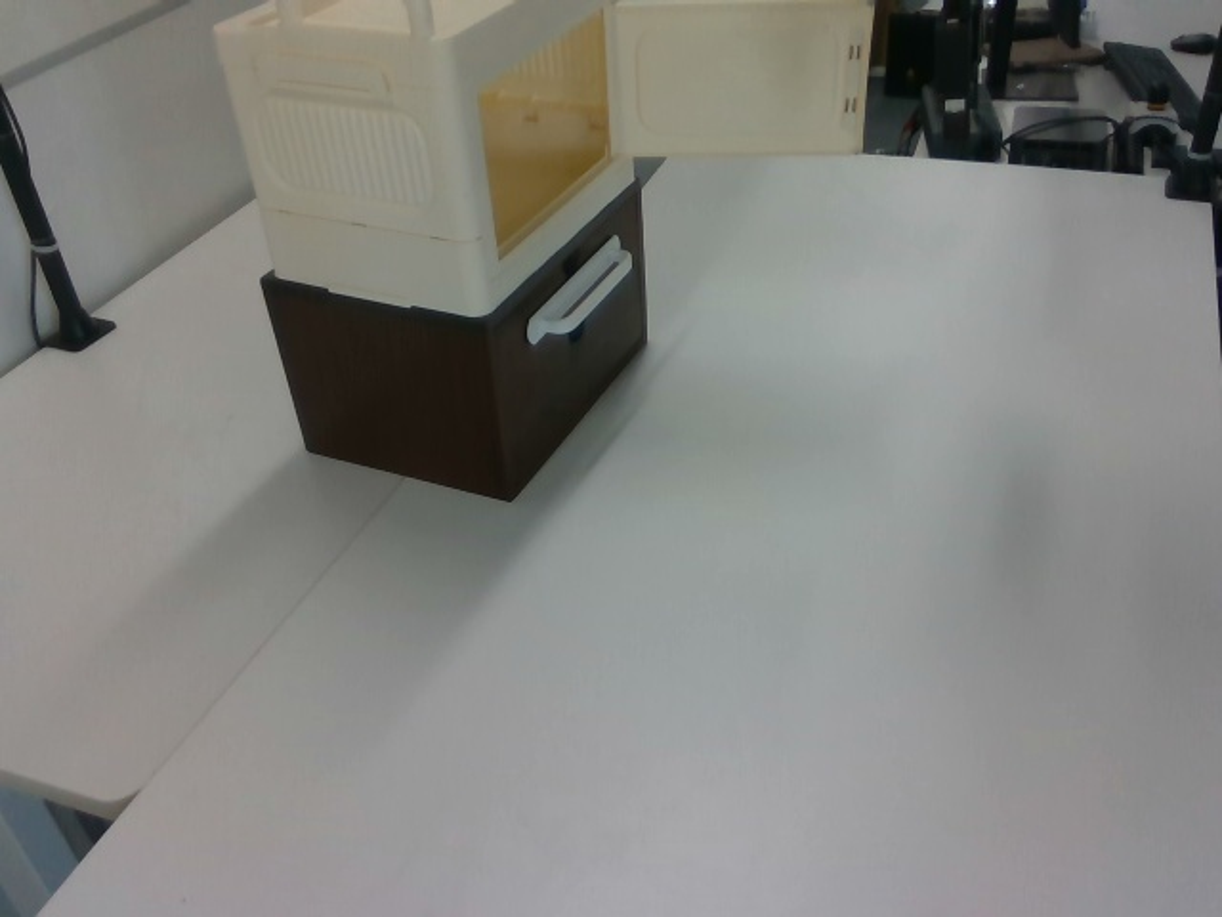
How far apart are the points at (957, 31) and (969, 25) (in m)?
0.009
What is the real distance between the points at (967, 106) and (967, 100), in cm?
0.5
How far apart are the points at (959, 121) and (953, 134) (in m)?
0.02
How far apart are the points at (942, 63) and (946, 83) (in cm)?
1.7
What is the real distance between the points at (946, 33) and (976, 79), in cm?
13.0
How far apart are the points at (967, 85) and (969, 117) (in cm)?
4.3
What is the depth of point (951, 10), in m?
0.96
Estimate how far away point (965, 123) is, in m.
1.00
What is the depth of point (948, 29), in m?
0.94
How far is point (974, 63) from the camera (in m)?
0.98
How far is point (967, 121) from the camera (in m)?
1.00
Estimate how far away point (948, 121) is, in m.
1.00
